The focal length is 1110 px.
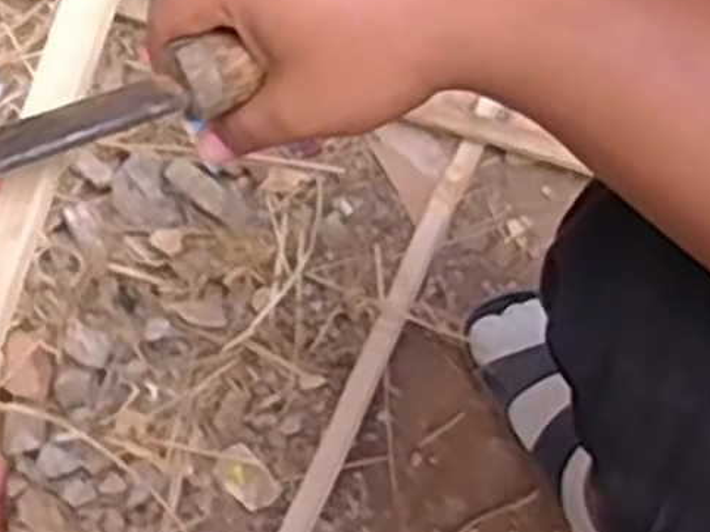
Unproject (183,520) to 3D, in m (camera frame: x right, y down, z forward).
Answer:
(-0.123, 0.184, 0.820)

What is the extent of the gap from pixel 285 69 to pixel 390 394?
0.492 m

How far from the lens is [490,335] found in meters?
0.824

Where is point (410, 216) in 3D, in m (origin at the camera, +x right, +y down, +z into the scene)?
(0.045, -0.040, 0.885)

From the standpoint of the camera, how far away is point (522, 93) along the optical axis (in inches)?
14.54

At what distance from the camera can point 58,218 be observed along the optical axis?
895 millimetres

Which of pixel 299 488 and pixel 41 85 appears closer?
pixel 41 85

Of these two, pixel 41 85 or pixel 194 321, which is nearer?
pixel 41 85

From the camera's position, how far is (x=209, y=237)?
87.1 cm

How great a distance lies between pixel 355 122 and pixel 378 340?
18.37 inches

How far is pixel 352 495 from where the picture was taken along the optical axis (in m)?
0.841

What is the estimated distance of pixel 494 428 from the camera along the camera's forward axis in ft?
2.782

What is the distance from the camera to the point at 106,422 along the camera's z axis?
2.783ft

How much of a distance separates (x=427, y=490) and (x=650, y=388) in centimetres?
43.1

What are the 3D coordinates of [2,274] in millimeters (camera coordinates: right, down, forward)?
(-127, 3, 410)

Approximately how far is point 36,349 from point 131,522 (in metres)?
0.148

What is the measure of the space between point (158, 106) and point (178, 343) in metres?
0.480

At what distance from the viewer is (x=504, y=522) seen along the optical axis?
829 mm

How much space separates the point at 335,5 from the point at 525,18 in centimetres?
6.6

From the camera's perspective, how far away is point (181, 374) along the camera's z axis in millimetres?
861
